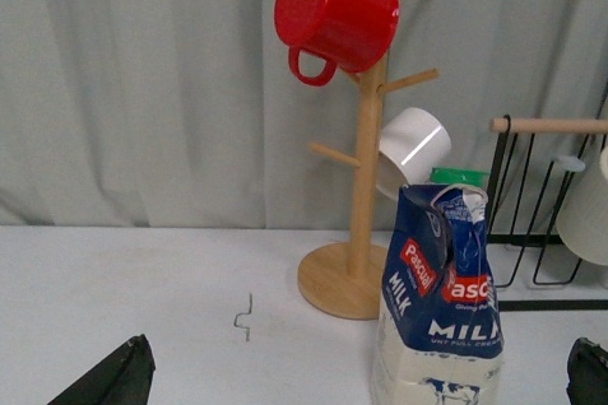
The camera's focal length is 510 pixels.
**How close are the fingertips to the cup located at (334, 10), distance-wise? Reply in plain English.**
Right now, the cup located at (334, 10) is 30.1 cm from the gripper tips.

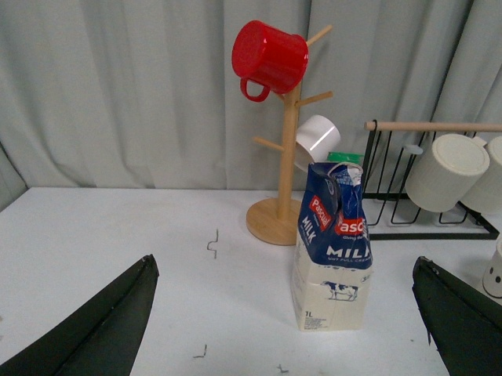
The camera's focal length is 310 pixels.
**How close are the fingertips to the cup located at (269, 56), distance-wise? Reply in plain English.**
Right now, the cup located at (269, 56) is 30.1 cm from the gripper tips.

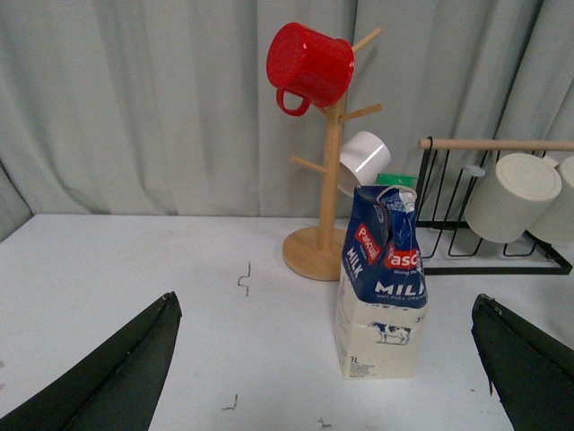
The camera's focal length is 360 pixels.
**How close are the fingertips to the cup located at (309, 63), distance-wise? Reply in plain English.**
Right now, the cup located at (309, 63) is 30.1 cm from the gripper tips.

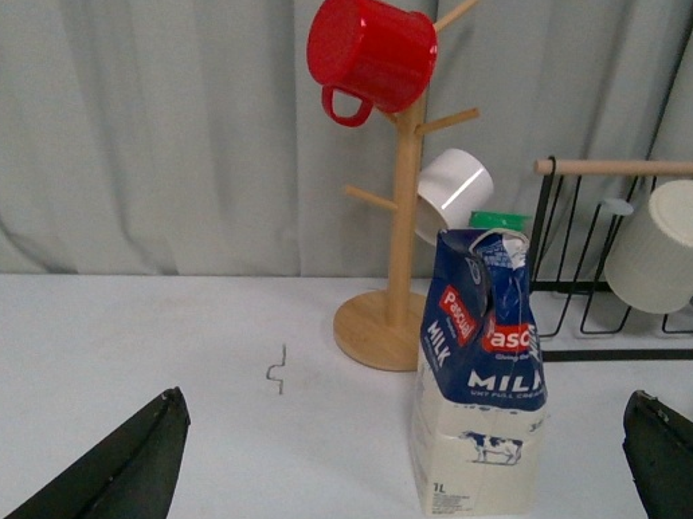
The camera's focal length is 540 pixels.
**How close are the fingertips to the cup located at (371, 51), distance-wise? Reply in plain English.**
Right now, the cup located at (371, 51) is 30.3 cm from the gripper tips.

